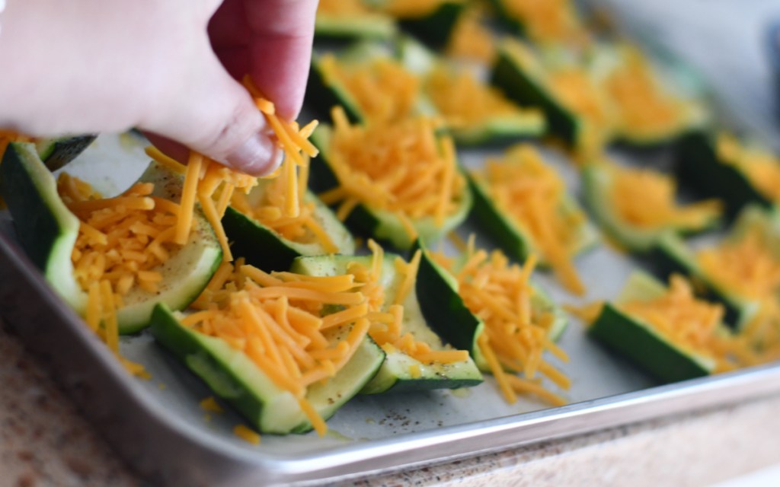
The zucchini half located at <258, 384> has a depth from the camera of 12.9 in.
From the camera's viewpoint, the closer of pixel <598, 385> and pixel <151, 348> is pixel <151, 348>.
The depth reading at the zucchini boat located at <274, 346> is 13.1 in.
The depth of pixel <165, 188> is 14.6 in.
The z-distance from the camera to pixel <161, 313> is 13.4 in.
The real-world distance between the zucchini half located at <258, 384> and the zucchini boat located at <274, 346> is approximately 0.5 in.
